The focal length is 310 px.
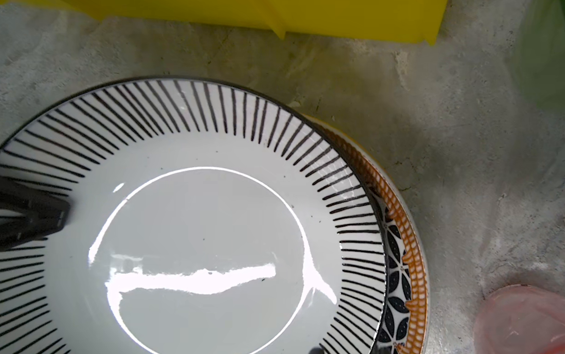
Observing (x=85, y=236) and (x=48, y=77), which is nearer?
(x=85, y=236)

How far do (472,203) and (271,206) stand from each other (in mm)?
127

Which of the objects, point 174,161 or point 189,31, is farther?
point 189,31

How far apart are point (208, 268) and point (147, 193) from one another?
2.02 inches

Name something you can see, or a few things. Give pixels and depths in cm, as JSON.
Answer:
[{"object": "geometric plate", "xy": [395, 260], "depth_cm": 15.9}, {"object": "black-and-white striped plate", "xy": [200, 260], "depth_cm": 19.2}]

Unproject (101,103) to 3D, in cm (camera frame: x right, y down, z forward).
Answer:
(-8.0, -3.1, 16.5)

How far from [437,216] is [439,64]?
9.3 centimetres

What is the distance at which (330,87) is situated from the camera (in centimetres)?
21.5

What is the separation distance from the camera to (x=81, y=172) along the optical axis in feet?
0.596

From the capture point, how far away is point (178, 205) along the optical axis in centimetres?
18.9

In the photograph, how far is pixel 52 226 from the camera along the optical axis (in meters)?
0.179

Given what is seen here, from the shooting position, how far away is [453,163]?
184 mm

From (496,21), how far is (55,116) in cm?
24.2

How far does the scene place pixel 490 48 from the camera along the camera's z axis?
0.175 meters

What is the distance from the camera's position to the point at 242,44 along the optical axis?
24.2 centimetres

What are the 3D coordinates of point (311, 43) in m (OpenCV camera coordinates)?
(0.022, -0.087, 0.221)

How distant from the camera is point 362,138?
0.206m

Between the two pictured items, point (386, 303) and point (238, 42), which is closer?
point (386, 303)
